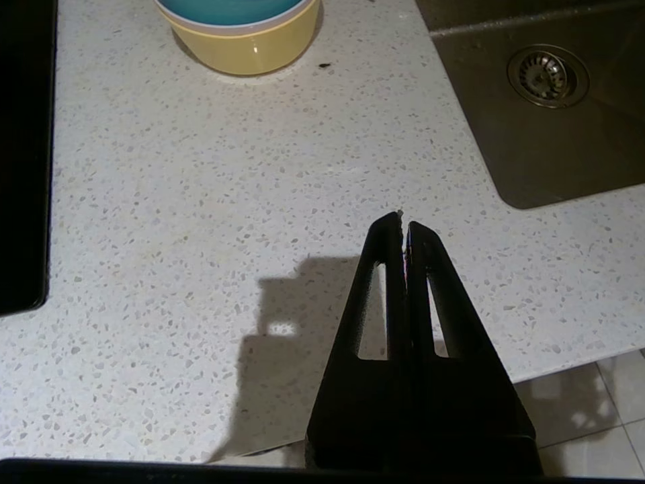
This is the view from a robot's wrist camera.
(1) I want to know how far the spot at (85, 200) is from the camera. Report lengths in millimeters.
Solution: 297
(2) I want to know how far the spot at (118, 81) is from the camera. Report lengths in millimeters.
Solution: 337
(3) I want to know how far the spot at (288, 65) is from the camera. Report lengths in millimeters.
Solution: 338
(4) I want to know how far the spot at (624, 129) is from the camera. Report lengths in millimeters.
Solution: 572
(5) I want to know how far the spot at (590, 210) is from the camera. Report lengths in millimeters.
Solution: 278
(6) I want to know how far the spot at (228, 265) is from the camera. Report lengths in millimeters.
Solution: 274
